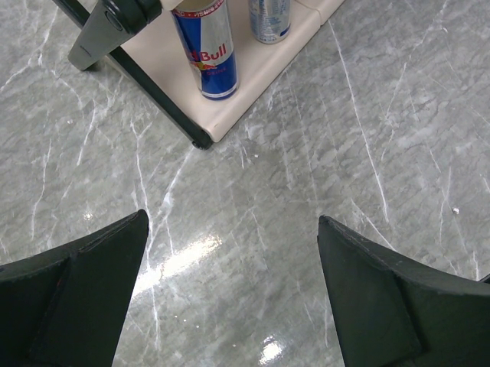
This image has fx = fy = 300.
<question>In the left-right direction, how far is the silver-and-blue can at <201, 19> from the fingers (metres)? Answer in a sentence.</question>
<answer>I need to move sideways to line up with the silver-and-blue can at <201, 19>, and the move is 0.033 m left.</answer>
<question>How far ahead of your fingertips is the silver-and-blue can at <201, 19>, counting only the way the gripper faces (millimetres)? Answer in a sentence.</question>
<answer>In the pointing direction, the distance still to close between the jaws and the silver-and-blue can at <201, 19> is 192 mm.</answer>
